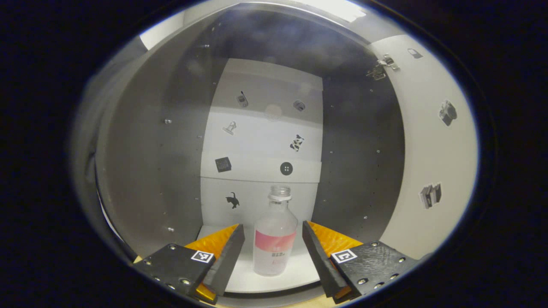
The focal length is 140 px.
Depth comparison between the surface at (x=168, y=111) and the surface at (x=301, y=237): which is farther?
the surface at (x=301, y=237)

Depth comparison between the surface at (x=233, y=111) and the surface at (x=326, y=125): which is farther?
the surface at (x=326, y=125)

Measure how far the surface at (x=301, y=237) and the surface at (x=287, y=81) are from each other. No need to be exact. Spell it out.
fifty-four centimetres

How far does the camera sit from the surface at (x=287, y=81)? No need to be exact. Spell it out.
thirty-nine centimetres

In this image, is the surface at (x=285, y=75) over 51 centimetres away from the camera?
nope

